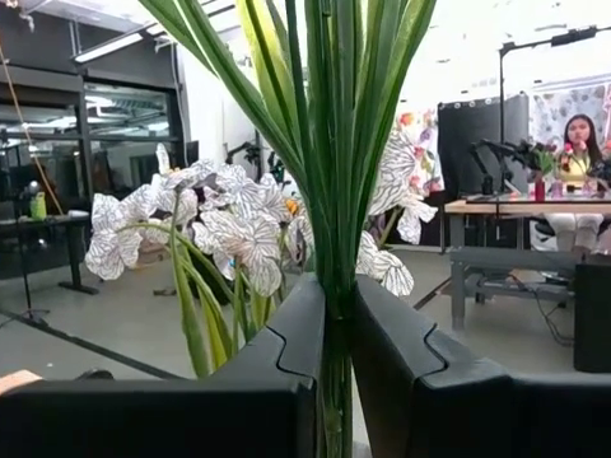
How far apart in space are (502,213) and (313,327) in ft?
8.513

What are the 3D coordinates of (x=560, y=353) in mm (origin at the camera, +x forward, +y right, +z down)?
(2270, 1410, 685)

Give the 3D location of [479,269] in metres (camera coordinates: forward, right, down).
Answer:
(2.804, 1.181, 0.272)

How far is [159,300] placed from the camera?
355.8cm

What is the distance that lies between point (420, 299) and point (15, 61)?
14.374 feet

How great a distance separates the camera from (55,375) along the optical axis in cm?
228.5

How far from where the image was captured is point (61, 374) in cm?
229.7

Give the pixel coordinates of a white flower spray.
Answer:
(233, 235)

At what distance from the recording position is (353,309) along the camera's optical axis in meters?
0.092

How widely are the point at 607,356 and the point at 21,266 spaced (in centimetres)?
450.5

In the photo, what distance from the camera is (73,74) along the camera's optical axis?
431.7 cm

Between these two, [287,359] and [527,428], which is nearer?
[527,428]

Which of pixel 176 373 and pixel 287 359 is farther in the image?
pixel 176 373

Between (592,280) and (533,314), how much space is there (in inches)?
31.94

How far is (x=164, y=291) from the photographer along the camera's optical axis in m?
3.861

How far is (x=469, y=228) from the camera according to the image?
2689 mm

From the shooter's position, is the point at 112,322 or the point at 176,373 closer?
the point at 176,373

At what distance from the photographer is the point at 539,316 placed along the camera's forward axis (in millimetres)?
2772
